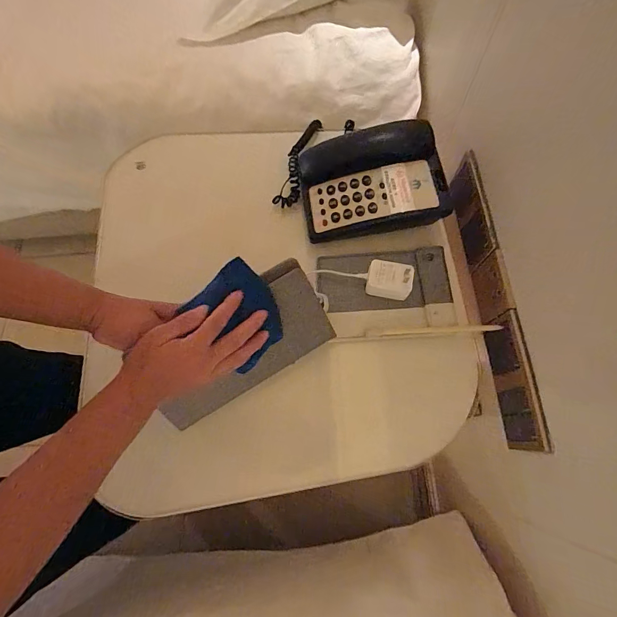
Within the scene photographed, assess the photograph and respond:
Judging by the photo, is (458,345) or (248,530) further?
(248,530)

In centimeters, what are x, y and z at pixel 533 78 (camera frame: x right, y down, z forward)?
(43.1, -44.1, 69.4)

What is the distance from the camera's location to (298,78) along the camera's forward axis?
27.09 inches

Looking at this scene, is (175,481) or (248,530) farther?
(248,530)

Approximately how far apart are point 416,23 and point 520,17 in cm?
19.4

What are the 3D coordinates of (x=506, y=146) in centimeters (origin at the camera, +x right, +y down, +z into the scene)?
(42.9, -35.1, 78.4)

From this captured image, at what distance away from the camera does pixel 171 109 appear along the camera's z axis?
2.362 feet

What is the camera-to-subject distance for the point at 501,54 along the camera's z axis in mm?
694

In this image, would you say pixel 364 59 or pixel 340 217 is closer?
pixel 340 217

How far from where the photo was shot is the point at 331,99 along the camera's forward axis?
2.314 feet

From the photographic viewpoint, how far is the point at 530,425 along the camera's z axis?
43.4 centimetres

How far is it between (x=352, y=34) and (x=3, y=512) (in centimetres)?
83.6

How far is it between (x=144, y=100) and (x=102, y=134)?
112 millimetres

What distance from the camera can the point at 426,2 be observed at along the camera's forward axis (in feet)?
2.285

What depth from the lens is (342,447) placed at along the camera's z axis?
47.1 centimetres

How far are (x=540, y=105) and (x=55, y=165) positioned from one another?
1003 millimetres

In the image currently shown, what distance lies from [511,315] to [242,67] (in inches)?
25.29

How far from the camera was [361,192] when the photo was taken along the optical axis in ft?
1.729

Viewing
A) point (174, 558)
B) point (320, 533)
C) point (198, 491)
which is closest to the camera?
point (198, 491)

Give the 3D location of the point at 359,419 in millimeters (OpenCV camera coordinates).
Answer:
(68, 148, 484)

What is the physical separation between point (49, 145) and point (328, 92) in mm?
574

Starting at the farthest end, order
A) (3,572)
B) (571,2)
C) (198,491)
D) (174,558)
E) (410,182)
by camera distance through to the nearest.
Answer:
1. (174,558)
2. (571,2)
3. (410,182)
4. (198,491)
5. (3,572)

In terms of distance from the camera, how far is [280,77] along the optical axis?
2.253 feet
